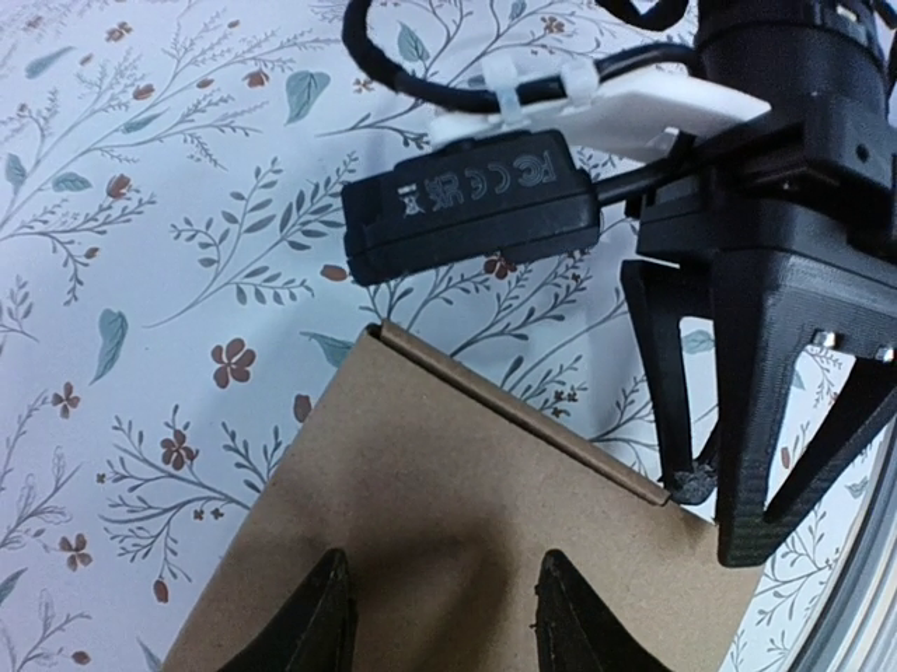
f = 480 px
How much should the end effector move right or left, up or down, and forward or back to get to the cardboard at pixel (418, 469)? Give it in m. Roughly is fine. Leave out the unit. Use signs: + is right and down and forward.

-0.01, -0.01, 0.02

